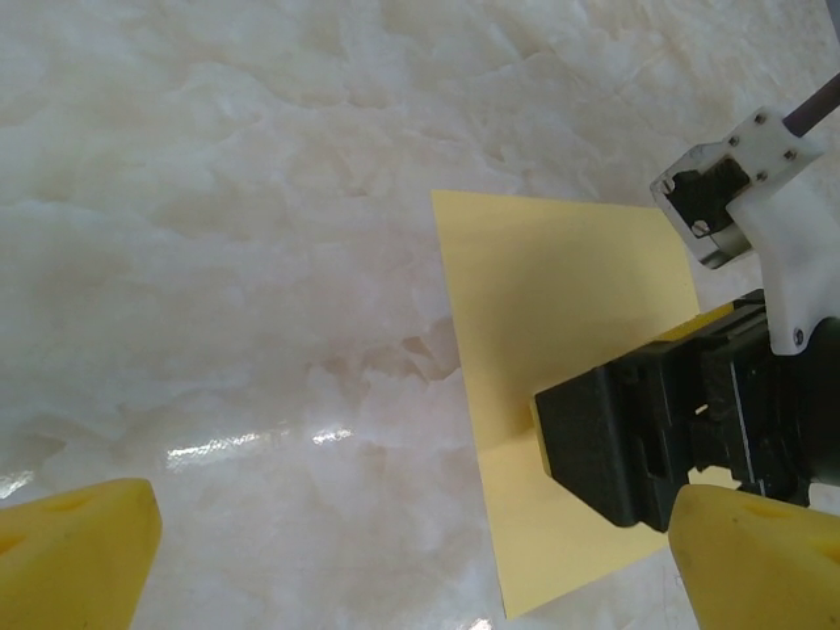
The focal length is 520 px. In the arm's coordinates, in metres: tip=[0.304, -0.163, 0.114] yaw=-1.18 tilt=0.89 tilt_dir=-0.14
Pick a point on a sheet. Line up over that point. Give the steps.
Sheet: at (551, 302)
Where the gripper would land: (260, 488)
Offset right in the picture ≈ 0.137 m
Offset up in the picture ≈ 0.088 m
Picture right, in the arm's axes = (cos(yaw), sin(yaw)) = (cos(-1.18), sin(-1.18)) = (0.381, -0.925)
Picture up, in the arm's axes = (-sin(yaw), cos(yaw)) = (0.925, 0.381)
Move = offset right · picture right + offset up · picture up = 0.137 · (0.381, -0.925) + 0.088 · (0.925, 0.381) = (0.134, -0.093) m
New position = tip + move = (0.304, -0.163) + (0.134, -0.093) = (0.438, -0.256) m
Distance to move = √(0.134² + (-0.093)²) = 0.163 m
Already lined up (within 0.02 m)? 0.163 ≥ 0.02, so no
